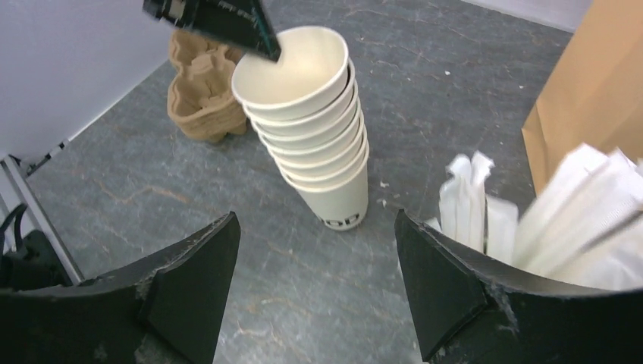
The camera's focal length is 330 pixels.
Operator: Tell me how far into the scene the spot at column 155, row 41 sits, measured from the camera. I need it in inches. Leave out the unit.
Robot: 26.6
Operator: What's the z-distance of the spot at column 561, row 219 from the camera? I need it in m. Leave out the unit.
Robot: 0.170
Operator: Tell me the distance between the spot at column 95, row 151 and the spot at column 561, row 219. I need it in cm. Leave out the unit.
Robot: 64.6
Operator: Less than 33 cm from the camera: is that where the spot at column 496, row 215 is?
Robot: yes
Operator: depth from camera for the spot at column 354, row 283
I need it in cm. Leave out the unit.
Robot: 36.5
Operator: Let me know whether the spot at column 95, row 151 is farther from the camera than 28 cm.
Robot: yes
